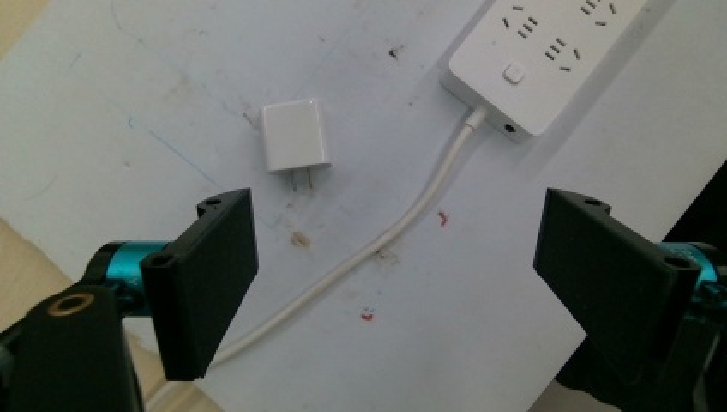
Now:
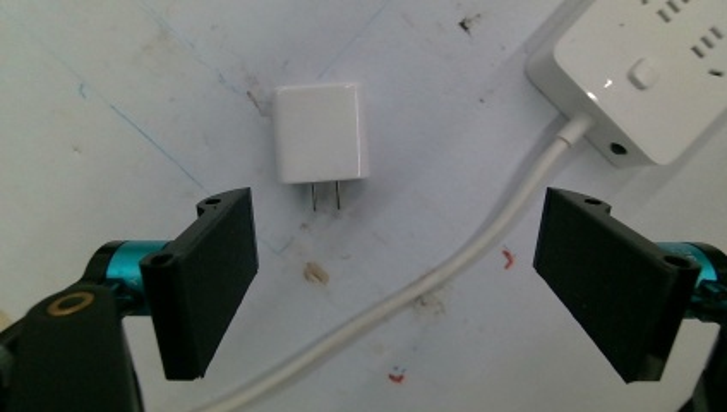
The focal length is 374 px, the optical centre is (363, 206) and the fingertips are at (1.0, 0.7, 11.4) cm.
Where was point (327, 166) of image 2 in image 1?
[299, 158]
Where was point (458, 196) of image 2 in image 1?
[400, 174]
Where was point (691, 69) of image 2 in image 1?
[547, 68]
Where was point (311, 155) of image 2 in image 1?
[288, 151]
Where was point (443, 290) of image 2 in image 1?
[396, 246]
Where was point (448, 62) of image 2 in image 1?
[383, 80]
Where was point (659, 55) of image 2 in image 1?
[522, 61]
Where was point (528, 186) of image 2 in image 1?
[447, 161]
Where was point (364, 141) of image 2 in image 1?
[324, 138]
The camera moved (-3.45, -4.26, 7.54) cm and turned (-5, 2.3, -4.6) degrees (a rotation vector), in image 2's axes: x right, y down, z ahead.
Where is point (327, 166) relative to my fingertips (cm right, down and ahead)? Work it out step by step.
Same point in image 1: (299, 158)
Lens distortion: small
Without the rotation = (299, 158) rotated by (5, -2.3, 4.6) degrees = (288, 118)
Parallax in y = 118 - 166 = -48 px
Pixels from centre = 118 - 206 = -88 px
Depth = (focal length * move down - pixels from centre * move ahead) / parallax = (374 * (-4.26) - (-88) * 7.54) / (-48) = (-1593.24 - (-663.52)) / (-48) = -929.72 / (-48) = 19.4 cm
Right of the camera = (x - centre x) * depth / focal length = (327 - 363) * 19.4 / 374 = -1.9 cm
Down from the camera = (y - centre y) * depth / focal length = (166 - 206) * 19.4 / 374 = -2.1 cm
Offset = (right, down, depth) - fingertips = (-1.9, -2.1, 19.4) - (1.0, 0.7, 11.4) = (-2.9, -2.8, 8.0) cm
Between the fingers? no
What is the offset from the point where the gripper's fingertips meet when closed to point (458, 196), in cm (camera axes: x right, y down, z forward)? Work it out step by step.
Same point in image 1: (400, 174)
Lens distortion: small
Without the rotation = (400, 174) rotated by (5, -2.3, 4.6) degrees = (389, 143)
Parallax in x = 389 - 458 = -69 px
Pixels from centre = 389 - 363 = 26 px
Depth = (focal length * move right - pixels from centre * move ahead) / parallax = (374 * (-3.45) - 26 * 7.54) / (-69) = (-1290.3 - 196.04) / (-69) = -1486.34 / (-69) = 21.5 cm
Right of the camera = (x - centre x) * depth / focal length = (458 - 363) * 21.5 / 374 = 5.5 cm
Down from the camera = (y - centre y) * depth / focal length = (196 - 206) * 21.5 / 374 = -0.6 cm
Offset = (right, down, depth) - fingertips = (5.5, -0.6, 21.5) - (1.0, 0.7, 11.4) = (4.5, -1.3, 10.1) cm
Between the fingers? no
